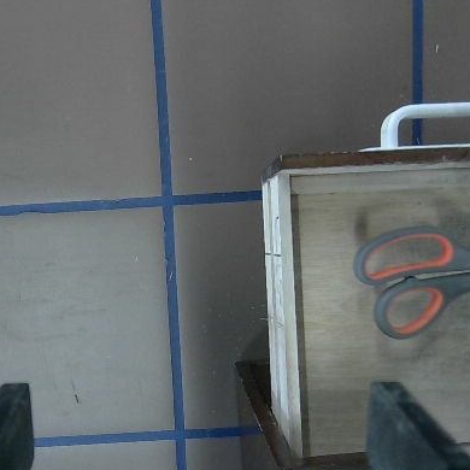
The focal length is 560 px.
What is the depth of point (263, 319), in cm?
55.7
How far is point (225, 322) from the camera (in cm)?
55.7
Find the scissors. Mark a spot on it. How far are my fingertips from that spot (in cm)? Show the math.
Where the fingertips would meet: pixel (199, 388), depth ≈ 15.9 cm
Scissors: pixel (469, 270), depth ≈ 42.6 cm
Ahead = object depth − fingertip depth = 42.6 − 15.9 = 26.7 cm
Right of the fingertips ≈ 22.3 cm
Down from the fingertips ≈ -2.4 cm
Total distance = √(ahead² + right² + down²) = √(26.7² + 22.3² + (-2.4)²) = 34.9 cm
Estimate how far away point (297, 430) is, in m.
0.418
